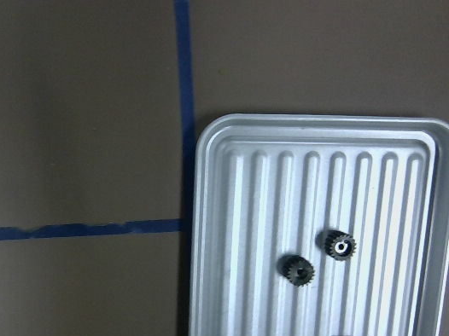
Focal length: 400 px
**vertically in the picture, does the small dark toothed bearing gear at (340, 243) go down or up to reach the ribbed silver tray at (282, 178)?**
up

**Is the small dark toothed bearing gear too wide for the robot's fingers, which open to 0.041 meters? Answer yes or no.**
no

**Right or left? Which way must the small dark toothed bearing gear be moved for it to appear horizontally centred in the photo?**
left

